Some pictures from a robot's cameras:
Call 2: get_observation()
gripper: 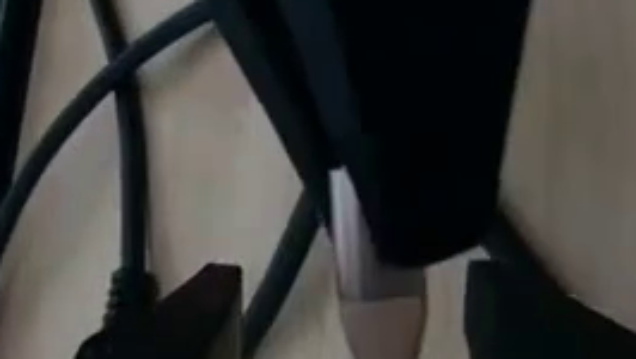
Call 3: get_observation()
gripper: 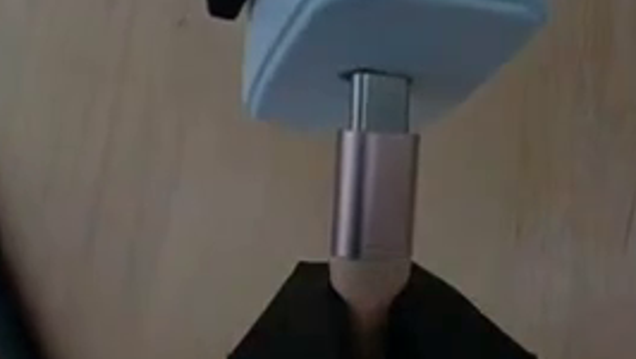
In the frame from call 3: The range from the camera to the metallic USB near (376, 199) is 9.0cm.
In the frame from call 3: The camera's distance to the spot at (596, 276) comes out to 16.7cm.
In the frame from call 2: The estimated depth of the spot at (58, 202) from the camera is 36.3cm.
